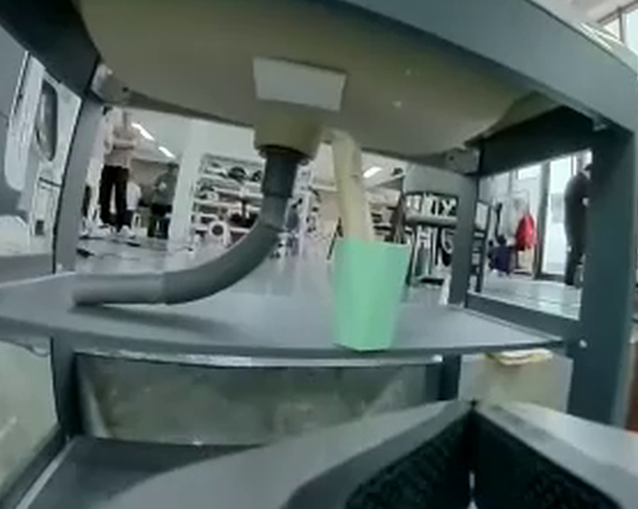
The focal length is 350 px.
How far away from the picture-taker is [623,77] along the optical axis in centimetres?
24.5

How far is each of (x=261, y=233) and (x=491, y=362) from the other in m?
0.57

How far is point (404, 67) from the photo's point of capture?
280 mm

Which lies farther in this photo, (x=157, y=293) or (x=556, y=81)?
(x=157, y=293)

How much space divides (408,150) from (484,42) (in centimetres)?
23.7

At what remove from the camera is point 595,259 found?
30.1cm

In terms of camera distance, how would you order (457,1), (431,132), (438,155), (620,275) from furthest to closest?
1. (438,155)
2. (431,132)
3. (620,275)
4. (457,1)

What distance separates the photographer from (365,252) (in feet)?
0.96

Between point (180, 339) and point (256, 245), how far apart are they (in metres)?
0.13

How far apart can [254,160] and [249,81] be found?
6.35m

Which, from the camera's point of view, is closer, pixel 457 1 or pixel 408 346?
pixel 457 1

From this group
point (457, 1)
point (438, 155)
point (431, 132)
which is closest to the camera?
point (457, 1)

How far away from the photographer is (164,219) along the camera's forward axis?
586.8cm

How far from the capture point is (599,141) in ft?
0.99

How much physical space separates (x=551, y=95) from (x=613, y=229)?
170 millimetres

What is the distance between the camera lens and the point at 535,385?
691 mm

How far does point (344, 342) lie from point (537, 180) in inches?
233.64

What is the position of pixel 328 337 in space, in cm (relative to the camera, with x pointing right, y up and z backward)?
(0.7, -7.8, -33.7)

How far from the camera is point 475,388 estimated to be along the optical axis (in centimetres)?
67.9

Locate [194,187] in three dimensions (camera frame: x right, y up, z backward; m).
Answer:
(-2.013, 1.026, -5.868)

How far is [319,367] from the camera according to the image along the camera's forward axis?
2.039 ft

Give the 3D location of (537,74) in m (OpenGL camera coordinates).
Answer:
(0.173, 0.158, -0.231)

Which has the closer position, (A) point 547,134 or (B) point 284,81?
(B) point 284,81
